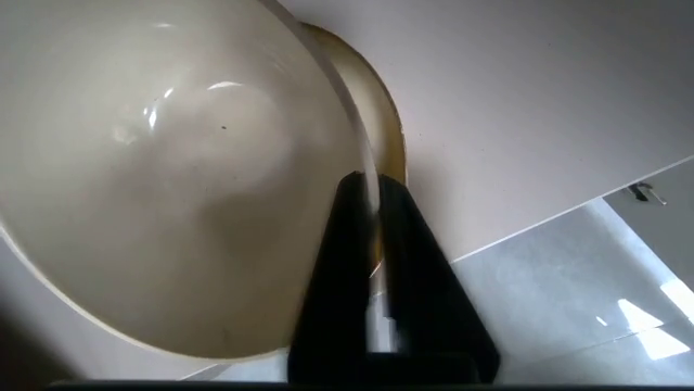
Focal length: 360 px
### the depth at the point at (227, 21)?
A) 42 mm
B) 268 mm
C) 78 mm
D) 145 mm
D)

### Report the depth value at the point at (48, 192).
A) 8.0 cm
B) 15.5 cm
B)

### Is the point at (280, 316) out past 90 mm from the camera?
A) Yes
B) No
A)

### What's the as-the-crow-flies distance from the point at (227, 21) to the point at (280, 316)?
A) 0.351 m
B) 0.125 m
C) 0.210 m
B)

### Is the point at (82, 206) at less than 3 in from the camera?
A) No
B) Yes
A)

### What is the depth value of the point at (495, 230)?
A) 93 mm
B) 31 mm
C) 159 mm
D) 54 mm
C)

